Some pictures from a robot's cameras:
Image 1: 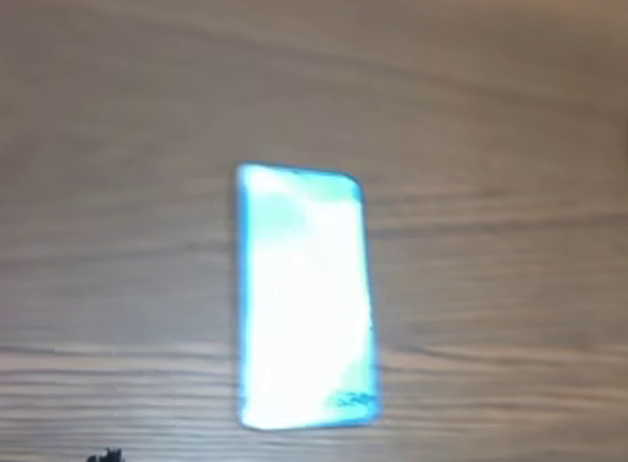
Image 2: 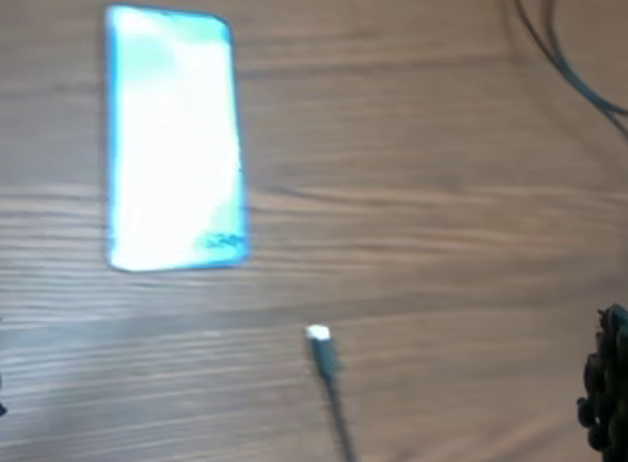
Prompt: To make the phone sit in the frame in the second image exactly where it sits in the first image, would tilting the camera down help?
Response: no

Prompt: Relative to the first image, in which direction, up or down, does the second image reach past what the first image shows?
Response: down

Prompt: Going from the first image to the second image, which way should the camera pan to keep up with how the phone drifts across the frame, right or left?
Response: left

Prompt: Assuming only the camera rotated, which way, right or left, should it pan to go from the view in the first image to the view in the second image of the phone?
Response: right

